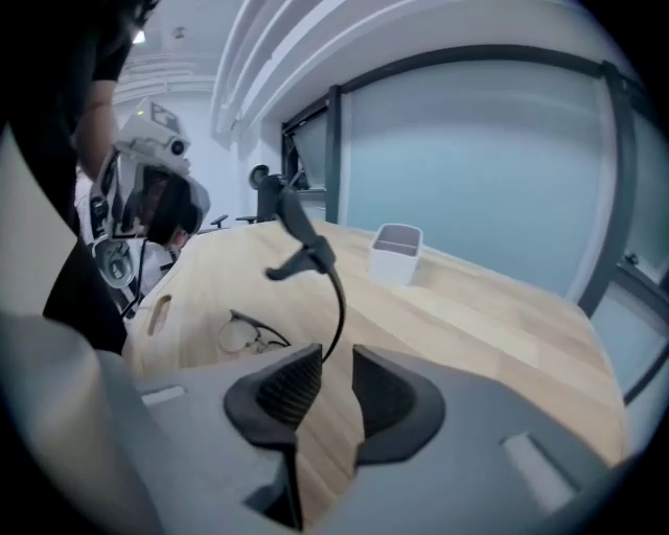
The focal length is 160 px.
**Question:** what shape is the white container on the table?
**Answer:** boxy with rounded corners

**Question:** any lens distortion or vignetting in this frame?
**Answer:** Yes, it's a wide fisheye-style view with bent straight lines and dark corners.

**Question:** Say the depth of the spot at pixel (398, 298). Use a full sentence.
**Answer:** The camera is separated from the spot at pixel (398, 298) by 25.4 centimetres.

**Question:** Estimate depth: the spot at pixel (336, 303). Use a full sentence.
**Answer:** The spot at pixel (336, 303) is at a depth of 24.3 centimetres.

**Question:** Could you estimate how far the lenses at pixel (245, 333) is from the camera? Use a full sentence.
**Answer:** The lenses at pixel (245, 333) lies at roughly 17.7 centimetres from the camera.

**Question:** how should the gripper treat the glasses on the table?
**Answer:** Grip them gently by the frame and keep the jaws off the lenses.

